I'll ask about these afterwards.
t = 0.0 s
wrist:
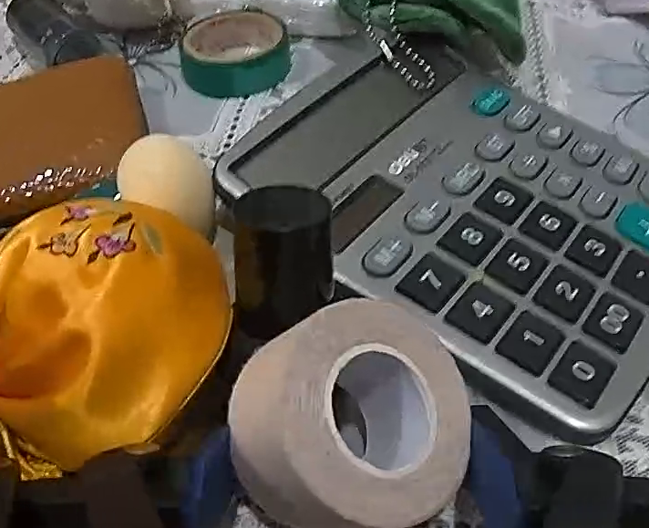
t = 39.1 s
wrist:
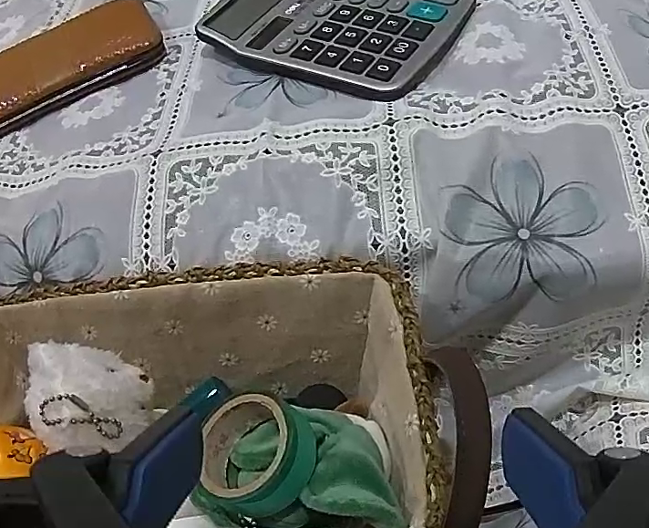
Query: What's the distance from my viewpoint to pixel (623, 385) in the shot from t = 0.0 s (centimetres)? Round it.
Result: 16 cm, roughly.
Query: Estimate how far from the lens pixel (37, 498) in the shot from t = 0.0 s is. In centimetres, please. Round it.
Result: 9 cm from the camera.
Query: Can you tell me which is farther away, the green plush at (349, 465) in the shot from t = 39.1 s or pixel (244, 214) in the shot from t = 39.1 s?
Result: The more distant is pixel (244, 214) in the shot from t = 39.1 s.
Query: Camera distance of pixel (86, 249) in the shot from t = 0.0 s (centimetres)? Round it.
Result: 15 cm, roughly.
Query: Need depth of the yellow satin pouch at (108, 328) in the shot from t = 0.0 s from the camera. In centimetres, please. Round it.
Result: Looks like 14 cm.
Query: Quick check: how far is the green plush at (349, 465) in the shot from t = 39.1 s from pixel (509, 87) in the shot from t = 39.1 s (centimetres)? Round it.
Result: Roughly 21 cm in a straight line.
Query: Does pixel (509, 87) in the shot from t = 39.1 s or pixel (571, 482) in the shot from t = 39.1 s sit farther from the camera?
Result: Pixel (509, 87) in the shot from t = 39.1 s is farther.
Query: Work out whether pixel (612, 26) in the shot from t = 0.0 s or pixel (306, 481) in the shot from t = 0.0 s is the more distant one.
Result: Farther: pixel (612, 26) in the shot from t = 0.0 s
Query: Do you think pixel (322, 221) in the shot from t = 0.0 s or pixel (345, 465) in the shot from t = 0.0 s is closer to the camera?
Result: Pretty sure it's pixel (345, 465) in the shot from t = 0.0 s.
